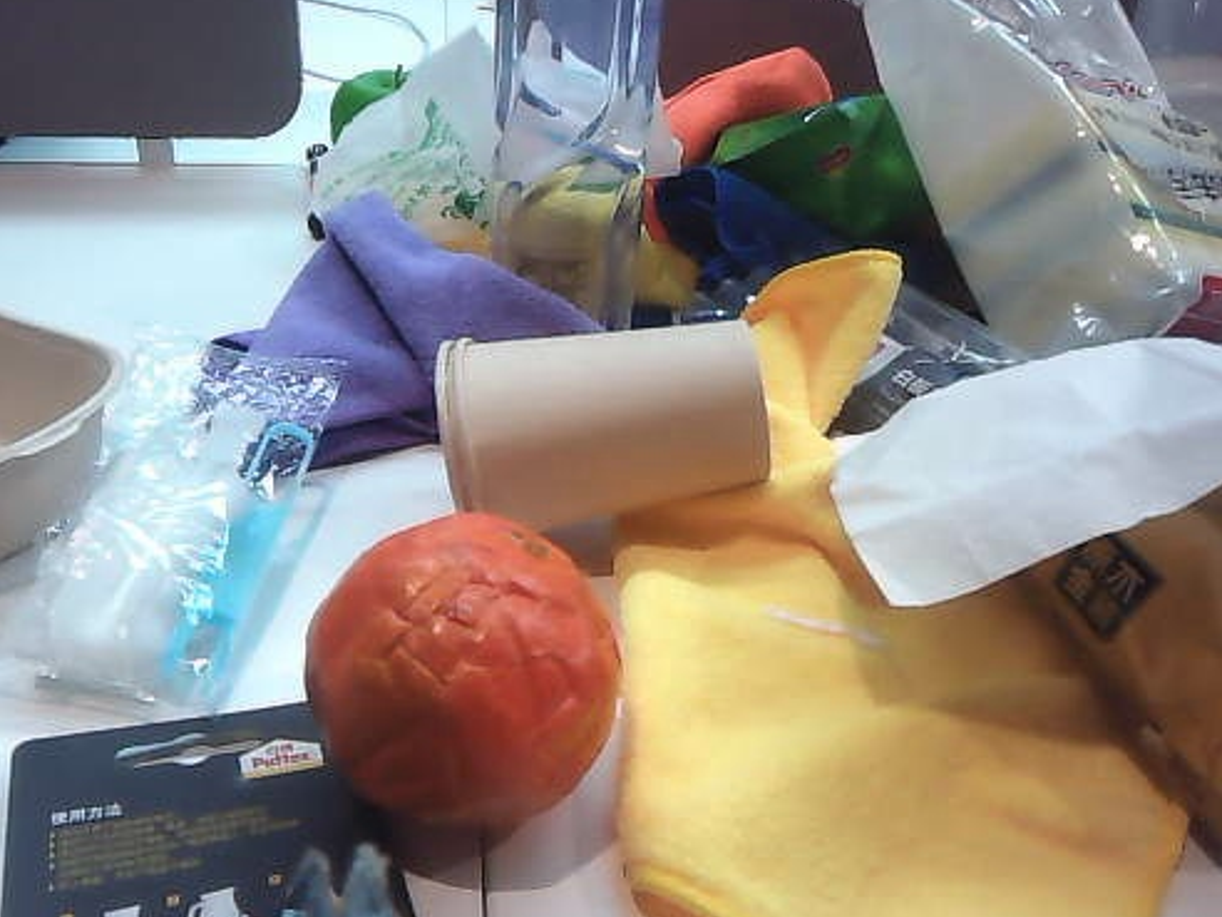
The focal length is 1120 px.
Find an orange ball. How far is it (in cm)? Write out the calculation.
Pixel: (463, 657)
Edge pixels: (410, 528), (518, 822)
Span in the image = √((518 − 410)² + (822 − 528)²) = 313 px
True span ≈ 7.2 cm
Depth = focal length × true span / span in the image = 1120 × 7.2 / 313 = 25.8 cm
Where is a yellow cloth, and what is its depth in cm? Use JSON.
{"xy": [892, 806], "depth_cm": 28.2}
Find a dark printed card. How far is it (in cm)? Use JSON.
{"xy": [160, 838], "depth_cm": 27.3}
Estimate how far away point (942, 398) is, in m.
0.324
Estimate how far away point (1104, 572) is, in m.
0.313
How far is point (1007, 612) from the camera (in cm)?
34.3
